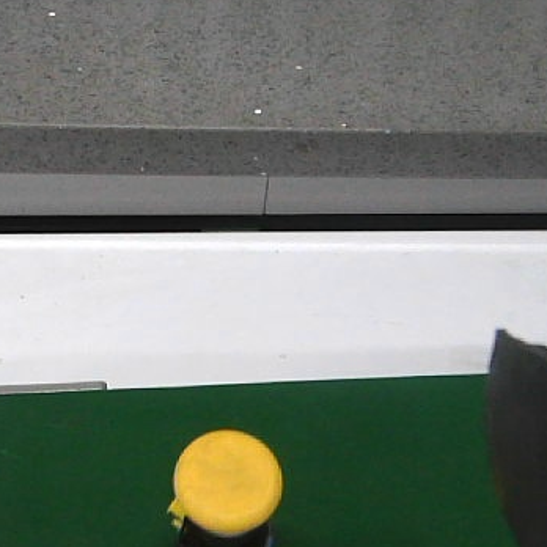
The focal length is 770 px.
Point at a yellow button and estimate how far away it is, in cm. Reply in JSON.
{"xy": [227, 475], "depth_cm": 25.7}
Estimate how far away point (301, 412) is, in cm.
37.7
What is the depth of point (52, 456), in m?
0.354
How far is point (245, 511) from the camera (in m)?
0.248
